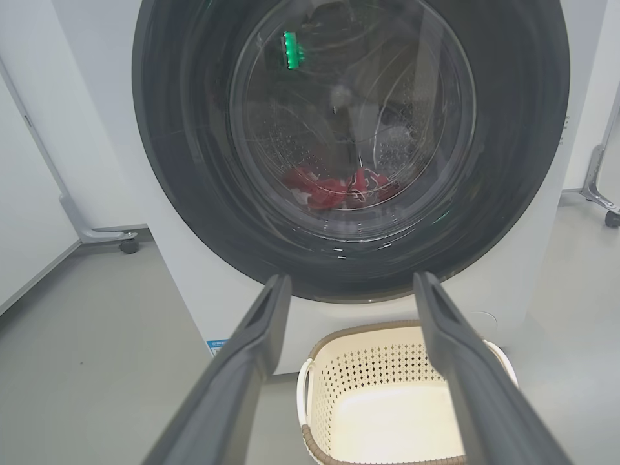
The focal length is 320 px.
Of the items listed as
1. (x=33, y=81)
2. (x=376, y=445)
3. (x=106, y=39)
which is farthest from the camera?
(x=33, y=81)

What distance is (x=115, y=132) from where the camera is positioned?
374 millimetres

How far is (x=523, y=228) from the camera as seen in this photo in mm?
421

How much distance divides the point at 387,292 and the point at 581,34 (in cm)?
37.6

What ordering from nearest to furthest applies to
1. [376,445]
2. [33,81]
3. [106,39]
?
[106,39] → [376,445] → [33,81]

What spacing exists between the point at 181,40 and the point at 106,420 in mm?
647

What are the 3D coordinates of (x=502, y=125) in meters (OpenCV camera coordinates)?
(0.220, -0.122, 0.337)

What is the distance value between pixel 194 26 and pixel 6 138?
931 mm

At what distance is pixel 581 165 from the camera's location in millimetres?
949

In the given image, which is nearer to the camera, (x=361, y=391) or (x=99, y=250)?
(x=361, y=391)

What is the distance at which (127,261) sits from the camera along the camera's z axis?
1.104 meters

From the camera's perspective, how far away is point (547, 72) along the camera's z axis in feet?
0.932

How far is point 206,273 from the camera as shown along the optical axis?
474 millimetres

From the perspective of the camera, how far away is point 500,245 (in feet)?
1.430

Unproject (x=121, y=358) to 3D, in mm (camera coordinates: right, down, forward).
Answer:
(-409, 276, 731)

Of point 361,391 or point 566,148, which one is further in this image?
point 361,391

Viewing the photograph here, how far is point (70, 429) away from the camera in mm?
594

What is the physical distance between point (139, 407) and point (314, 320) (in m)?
0.380

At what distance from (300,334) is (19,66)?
3.393 feet

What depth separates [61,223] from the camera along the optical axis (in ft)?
3.551

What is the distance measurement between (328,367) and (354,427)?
0.110 metres

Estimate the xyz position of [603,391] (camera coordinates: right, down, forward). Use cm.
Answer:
(49.7, 27.3, 47.5)

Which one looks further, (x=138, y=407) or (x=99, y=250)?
(x=99, y=250)
